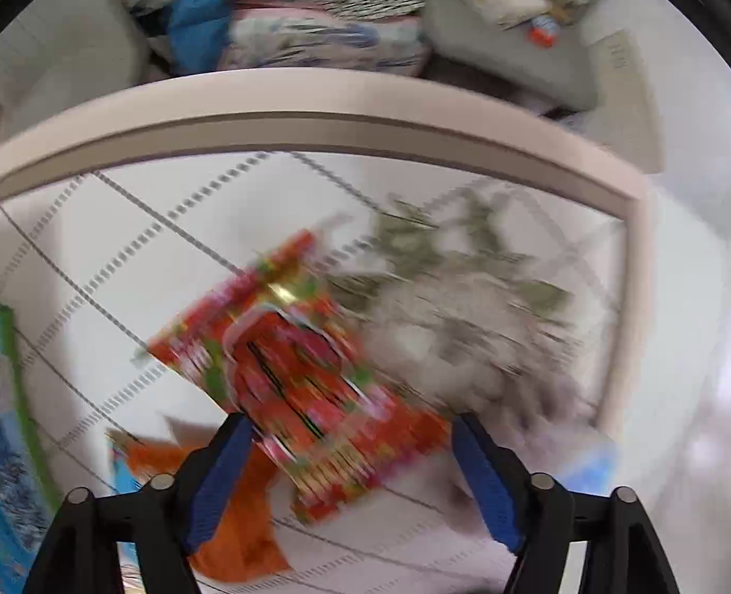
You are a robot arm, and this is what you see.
Find the depth of the surface at (149,186). Tell me briefly.

About 112 mm.

Find the distance between the surface at (465,571) and the camera. Tell me briefly.

I'd estimate 167 mm.

Distance, the surface at (517,250) to the surface at (222,340)? Tell me briefly.

Looks like 138 mm.

Quick one: the surface at (222,340) or the surface at (599,430), which is farther out from the camera? Tell me briefly.

The surface at (599,430) is deeper.

Let me know the depth of the surface at (542,250). Tell me briefly.

About 144 mm from the camera.

